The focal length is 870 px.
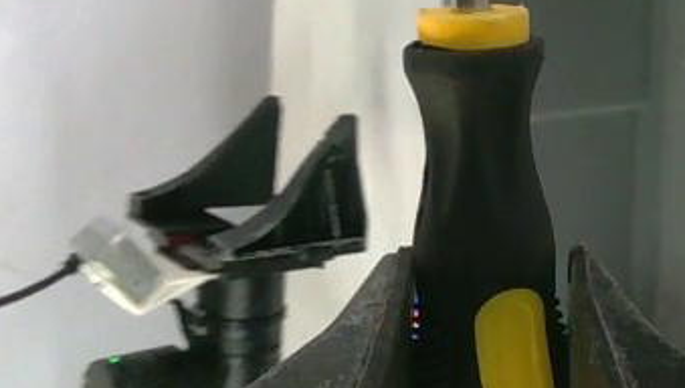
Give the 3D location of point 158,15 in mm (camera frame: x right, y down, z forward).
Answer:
(-157, -158, 805)

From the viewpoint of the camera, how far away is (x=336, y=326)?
0.11 m

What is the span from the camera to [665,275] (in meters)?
0.50

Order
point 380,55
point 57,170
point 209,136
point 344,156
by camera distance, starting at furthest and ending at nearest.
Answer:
point 209,136
point 57,170
point 380,55
point 344,156

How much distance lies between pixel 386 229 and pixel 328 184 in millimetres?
163

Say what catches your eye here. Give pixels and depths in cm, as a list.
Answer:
- screwdriver (475, 168): 12.3 cm

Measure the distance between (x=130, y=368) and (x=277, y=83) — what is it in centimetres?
31.6

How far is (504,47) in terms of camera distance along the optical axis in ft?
0.40

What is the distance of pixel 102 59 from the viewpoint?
30.99 inches

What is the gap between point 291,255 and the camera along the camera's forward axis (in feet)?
1.79

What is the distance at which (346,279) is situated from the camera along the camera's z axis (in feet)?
2.30

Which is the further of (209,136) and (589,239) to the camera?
(209,136)

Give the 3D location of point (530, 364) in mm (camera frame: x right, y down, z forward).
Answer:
(28, 26, 130)

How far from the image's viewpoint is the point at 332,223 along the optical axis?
0.56m

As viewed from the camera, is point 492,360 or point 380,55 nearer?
point 492,360

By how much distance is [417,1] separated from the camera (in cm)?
64.8

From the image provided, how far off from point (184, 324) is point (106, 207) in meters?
0.27
